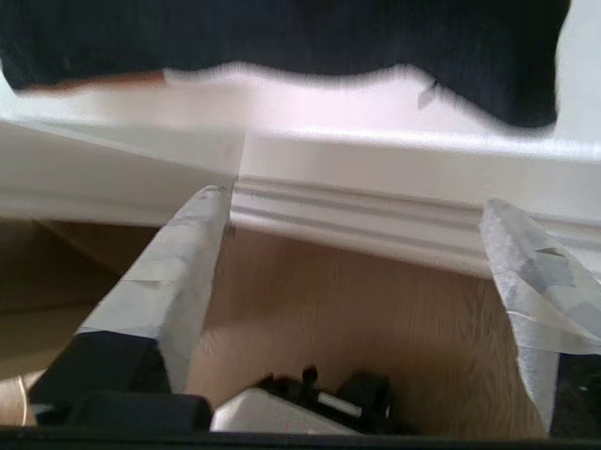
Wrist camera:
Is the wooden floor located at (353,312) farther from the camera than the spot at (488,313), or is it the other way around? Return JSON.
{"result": "wooden floor located at (353,312)"}
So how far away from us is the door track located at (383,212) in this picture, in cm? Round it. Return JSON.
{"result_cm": 74}
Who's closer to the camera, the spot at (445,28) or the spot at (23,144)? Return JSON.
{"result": "spot at (445,28)"}
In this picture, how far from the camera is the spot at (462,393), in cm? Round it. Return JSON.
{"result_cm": 73}
